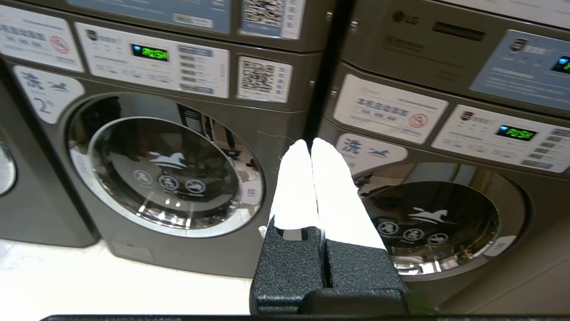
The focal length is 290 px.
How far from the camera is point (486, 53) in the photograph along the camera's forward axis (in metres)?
0.46

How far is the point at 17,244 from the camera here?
45.46 inches

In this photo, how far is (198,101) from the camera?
0.61 meters

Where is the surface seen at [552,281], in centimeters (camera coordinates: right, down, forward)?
(78.0, 35.8, 84.3)

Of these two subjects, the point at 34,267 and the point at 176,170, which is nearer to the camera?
the point at 176,170

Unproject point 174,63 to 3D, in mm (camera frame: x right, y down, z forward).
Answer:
(-217, -185, 551)

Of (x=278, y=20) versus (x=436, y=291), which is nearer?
(x=278, y=20)

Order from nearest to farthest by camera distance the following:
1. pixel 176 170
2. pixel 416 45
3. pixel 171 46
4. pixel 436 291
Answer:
pixel 416 45 < pixel 171 46 < pixel 176 170 < pixel 436 291

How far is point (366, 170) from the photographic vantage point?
67.4 cm

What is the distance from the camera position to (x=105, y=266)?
115.4cm

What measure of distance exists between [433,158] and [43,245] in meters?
1.46

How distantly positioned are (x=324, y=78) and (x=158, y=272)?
104.5cm

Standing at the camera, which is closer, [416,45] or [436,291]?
[416,45]

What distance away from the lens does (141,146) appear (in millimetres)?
736

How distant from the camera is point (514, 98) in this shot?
498mm

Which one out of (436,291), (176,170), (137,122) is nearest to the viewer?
(137,122)

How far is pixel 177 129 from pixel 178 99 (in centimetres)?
10.0

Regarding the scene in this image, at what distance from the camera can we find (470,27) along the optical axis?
43.6cm

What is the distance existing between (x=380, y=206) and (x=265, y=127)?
366 mm

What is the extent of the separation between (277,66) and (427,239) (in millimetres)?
652

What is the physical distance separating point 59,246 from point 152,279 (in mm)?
405

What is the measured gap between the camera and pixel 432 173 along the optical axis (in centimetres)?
65.0

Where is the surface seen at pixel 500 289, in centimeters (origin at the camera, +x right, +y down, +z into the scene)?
(70.9, 42.9, 95.3)
